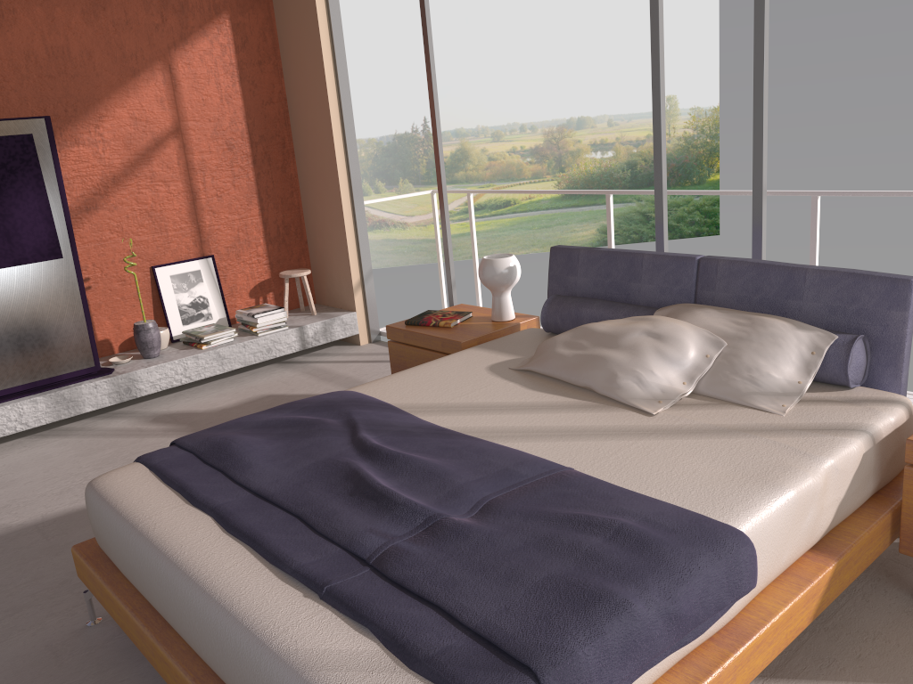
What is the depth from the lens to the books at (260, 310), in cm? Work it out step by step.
Opposite edges: (236, 316), (283, 307)
Physical size parallel to the image plane ≈ 34.6 cm
Size in the image = √((283 − 236)² + (316 − 307)²) = 48 px
Focal length ≈ 790 px
Depth = focal length × physical size ÷ size in the image = 790 × 34.6 ÷ 48 = 569.5 cm
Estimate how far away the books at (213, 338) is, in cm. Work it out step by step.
Opposite edges: (181, 339), (237, 335)
Physical size parallel to the image plane ≈ 38.9 cm
Size in the image = √((237 − 181)² + (339 − 335)²) = 56 px
Depth = focal length × physical size ÷ size in the image = 790 × 38.9 ÷ 56 = 548.8 cm
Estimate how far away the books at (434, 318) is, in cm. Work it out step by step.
Opposite edges: (408, 318), (469, 318)
Physical size parallel to the image plane ≈ 33.2 cm
Size in the image = 469 − 408 = 61 px
Depth = focal length × physical size ÷ size in the image = 790 × 33.2 ÷ 61 = 430.0 cm
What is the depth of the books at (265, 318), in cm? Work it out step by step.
Opposite edges: (236, 317), (286, 315)
Physical size parallel to the image plane ≈ 36.7 cm
Size in the image = √((286 − 236)² + (317 − 315)²) = 50 px
Depth = focal length × physical size ÷ size in the image = 790 × 36.7 ÷ 50 = 579.9 cm
